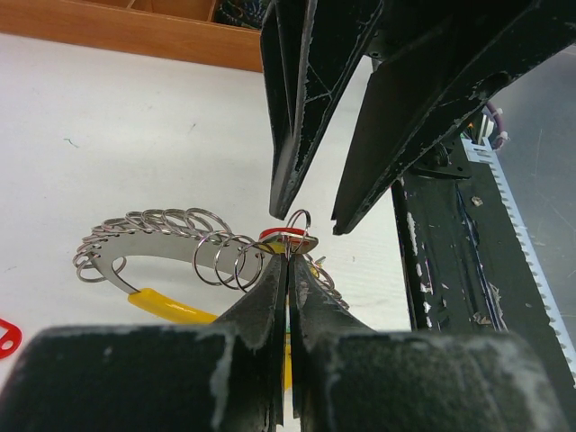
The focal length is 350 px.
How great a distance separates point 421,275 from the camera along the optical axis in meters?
0.299

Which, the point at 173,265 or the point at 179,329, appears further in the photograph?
the point at 173,265

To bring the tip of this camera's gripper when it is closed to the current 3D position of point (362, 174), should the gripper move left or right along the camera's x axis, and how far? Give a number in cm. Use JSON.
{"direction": "right", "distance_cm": 2.9}

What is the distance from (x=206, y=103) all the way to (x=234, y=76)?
59 millimetres

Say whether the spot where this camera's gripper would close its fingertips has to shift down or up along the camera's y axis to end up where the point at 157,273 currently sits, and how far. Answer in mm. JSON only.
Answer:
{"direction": "down", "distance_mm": 24}

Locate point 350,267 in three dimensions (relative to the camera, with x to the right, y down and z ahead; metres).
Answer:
(0.048, 0.044, 0.293)

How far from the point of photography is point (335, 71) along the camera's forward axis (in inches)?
3.90

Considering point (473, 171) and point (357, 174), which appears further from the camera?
point (473, 171)

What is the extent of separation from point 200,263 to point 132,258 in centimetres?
13.5

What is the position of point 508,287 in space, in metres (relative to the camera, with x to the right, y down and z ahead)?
(0.189, 0.063, 0.305)

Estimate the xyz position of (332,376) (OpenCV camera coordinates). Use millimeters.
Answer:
(3, 14, 31)

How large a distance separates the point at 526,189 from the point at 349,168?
1.096 ft

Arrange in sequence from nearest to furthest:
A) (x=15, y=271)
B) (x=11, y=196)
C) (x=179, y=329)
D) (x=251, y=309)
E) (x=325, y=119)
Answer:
(x=179, y=329) → (x=251, y=309) → (x=325, y=119) → (x=15, y=271) → (x=11, y=196)

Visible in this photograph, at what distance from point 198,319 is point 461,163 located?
0.324 meters

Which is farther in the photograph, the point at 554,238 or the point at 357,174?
the point at 554,238

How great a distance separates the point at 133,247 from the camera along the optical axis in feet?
0.518

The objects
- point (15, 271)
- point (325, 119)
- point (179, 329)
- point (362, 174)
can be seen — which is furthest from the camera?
point (15, 271)

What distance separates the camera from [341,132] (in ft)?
1.276

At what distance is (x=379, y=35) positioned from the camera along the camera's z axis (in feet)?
0.437

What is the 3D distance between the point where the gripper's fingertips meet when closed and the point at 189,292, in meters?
0.136

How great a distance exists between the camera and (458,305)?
28.9 cm

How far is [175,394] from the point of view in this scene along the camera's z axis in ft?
0.098

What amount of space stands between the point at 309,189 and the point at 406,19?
8.70 inches

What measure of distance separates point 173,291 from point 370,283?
0.154 metres

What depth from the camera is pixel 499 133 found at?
43.4cm

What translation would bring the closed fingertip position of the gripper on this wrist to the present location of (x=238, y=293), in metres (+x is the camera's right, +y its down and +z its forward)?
(-0.039, 0.039, 0.113)

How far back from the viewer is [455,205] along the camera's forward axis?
1.153 ft
